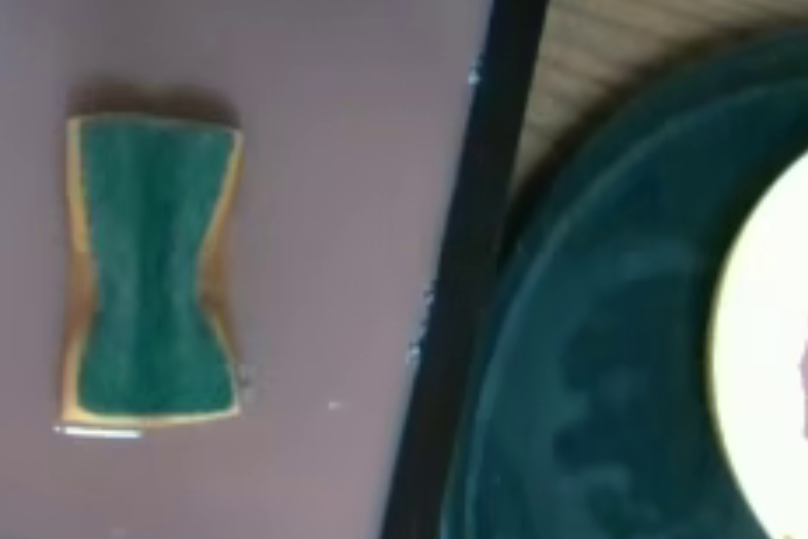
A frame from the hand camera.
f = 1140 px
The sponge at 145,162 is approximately 0.046 m in width.
